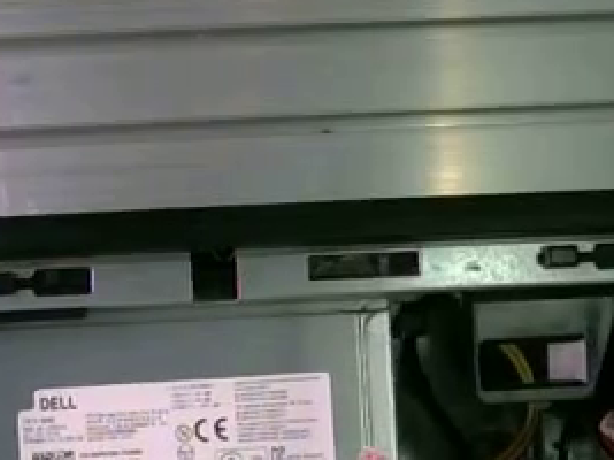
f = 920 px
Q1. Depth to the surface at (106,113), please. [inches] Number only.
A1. 15.3

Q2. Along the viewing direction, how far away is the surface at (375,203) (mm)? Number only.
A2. 226

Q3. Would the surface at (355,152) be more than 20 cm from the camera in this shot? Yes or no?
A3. Yes

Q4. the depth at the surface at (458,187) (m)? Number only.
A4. 0.415

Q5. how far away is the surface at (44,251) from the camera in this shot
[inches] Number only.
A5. 8.3

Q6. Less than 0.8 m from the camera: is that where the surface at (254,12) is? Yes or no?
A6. Yes

